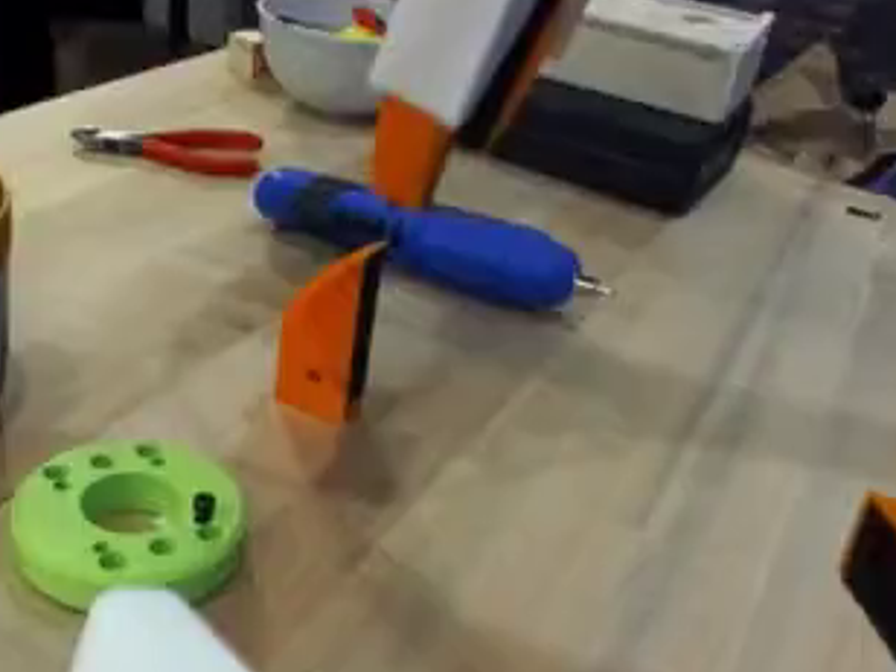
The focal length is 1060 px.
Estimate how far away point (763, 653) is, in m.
0.416
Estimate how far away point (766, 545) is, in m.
0.472
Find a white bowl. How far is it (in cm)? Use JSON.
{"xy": [321, 65], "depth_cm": 81.5}
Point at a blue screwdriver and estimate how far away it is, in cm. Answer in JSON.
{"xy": [487, 257], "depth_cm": 60.2}
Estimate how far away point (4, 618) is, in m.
0.378
